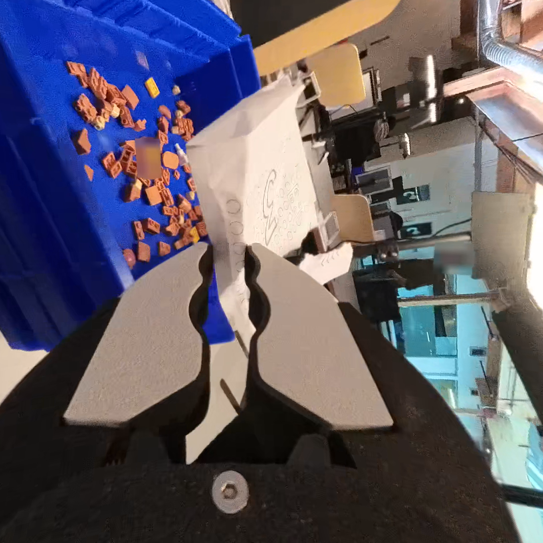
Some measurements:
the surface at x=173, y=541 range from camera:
4.3 centimeters
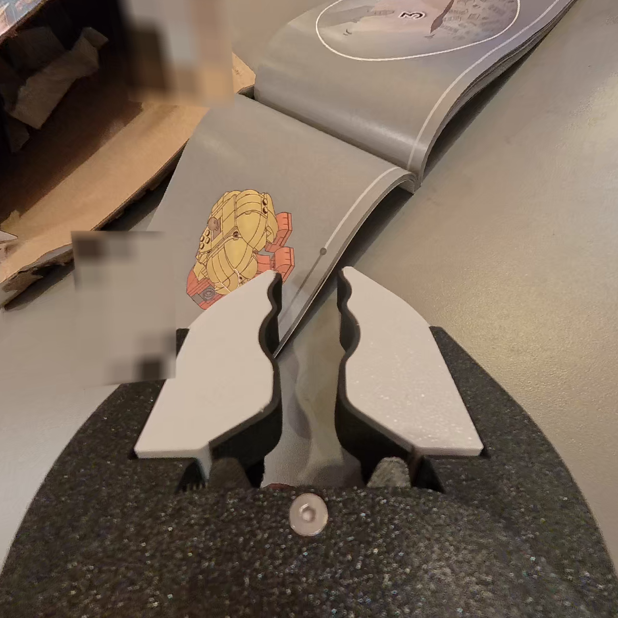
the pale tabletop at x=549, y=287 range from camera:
12.7 centimeters
